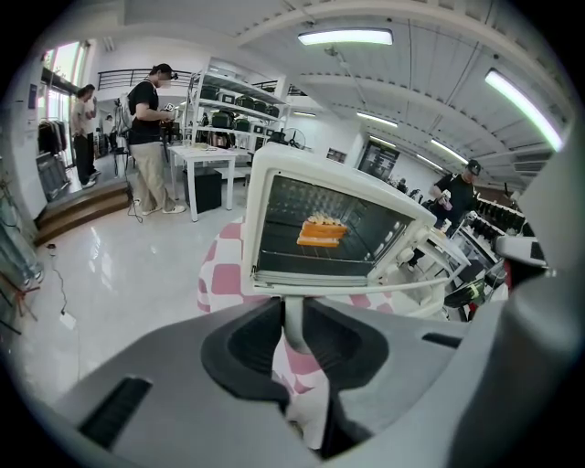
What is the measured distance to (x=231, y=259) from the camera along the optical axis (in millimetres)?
336

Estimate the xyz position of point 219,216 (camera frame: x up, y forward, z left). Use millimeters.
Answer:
(185, 1603, 873)

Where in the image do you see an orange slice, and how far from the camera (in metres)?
(321, 234), 0.308 metres

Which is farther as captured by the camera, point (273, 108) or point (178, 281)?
point (273, 108)

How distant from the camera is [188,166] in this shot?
3.537 ft

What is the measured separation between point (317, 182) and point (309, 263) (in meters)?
0.190

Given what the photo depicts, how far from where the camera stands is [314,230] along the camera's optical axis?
0.299 meters

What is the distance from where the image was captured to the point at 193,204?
1292 millimetres

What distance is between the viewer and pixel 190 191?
1.211m

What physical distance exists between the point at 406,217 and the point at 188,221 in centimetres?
180.5

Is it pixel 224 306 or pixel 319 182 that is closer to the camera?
pixel 319 182

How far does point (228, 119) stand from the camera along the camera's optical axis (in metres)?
1.824

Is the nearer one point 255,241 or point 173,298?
point 255,241

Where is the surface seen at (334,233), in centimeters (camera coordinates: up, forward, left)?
(-0.6, 31.3, -10.4)

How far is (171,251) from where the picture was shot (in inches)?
39.05

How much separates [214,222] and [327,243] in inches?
59.25

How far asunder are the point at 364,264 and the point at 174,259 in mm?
1338

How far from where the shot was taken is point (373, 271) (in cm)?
34.8
